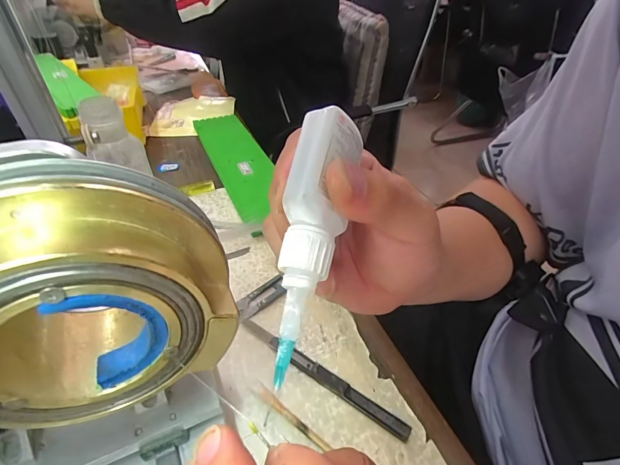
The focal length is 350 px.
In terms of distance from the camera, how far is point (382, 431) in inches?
9.71

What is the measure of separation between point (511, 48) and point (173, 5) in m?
1.40

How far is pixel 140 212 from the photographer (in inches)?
5.17

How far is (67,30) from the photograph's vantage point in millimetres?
764

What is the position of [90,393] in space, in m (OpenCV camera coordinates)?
(-0.096, 0.071, 0.151)

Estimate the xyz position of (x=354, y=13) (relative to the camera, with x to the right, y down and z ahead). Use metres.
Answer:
(0.124, -0.605, 0.956)

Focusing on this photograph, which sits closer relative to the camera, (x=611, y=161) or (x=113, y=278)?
(x=113, y=278)

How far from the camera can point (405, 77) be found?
2270 millimetres

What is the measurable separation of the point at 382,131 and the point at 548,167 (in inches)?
27.67

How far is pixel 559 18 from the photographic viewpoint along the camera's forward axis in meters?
1.25

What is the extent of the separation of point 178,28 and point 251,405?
2.022 ft

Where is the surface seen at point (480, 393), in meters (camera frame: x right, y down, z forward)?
(0.167, 0.157, 0.338)

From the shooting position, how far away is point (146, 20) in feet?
1.96

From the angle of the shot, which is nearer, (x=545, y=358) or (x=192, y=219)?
(x=192, y=219)

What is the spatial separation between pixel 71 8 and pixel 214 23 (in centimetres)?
30.8

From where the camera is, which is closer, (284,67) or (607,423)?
(607,423)

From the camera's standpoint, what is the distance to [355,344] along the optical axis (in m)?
0.30

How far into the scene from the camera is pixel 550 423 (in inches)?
9.72

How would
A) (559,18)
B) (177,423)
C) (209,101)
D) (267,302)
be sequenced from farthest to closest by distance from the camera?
(559,18)
(209,101)
(267,302)
(177,423)

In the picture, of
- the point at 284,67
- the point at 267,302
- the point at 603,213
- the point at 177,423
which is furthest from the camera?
the point at 284,67

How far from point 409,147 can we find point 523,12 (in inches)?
33.33

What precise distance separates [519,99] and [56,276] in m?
1.75

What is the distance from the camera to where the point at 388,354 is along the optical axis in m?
0.29
